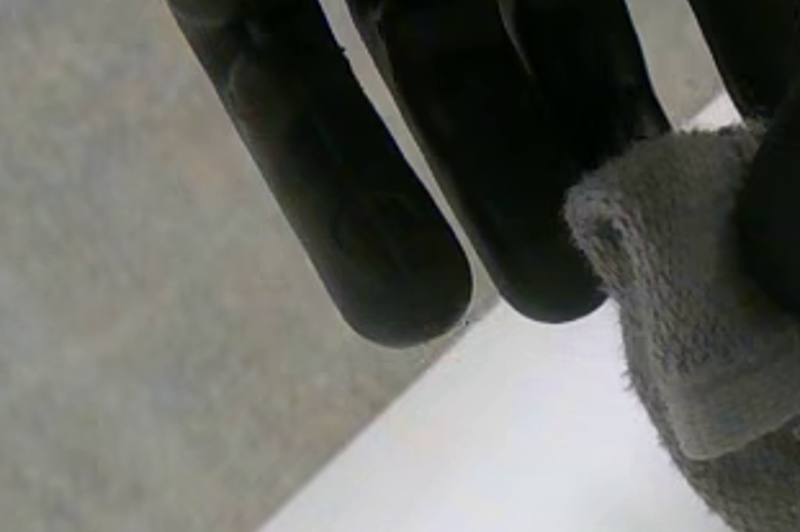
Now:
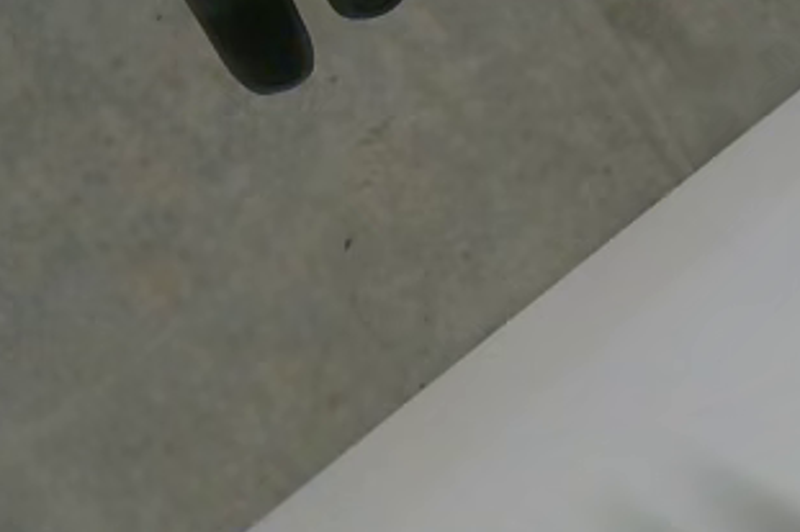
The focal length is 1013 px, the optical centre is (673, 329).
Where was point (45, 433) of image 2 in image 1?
[108, 348]
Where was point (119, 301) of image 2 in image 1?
[177, 190]
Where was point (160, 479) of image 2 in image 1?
[243, 394]
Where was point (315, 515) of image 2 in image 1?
[425, 419]
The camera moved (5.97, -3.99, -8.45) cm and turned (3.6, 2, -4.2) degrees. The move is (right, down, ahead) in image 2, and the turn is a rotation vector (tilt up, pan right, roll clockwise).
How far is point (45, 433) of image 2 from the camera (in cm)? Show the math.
Same point in image 1: (108, 348)
Lens distortion: too large to triangulate
Depth: about 56.3 cm
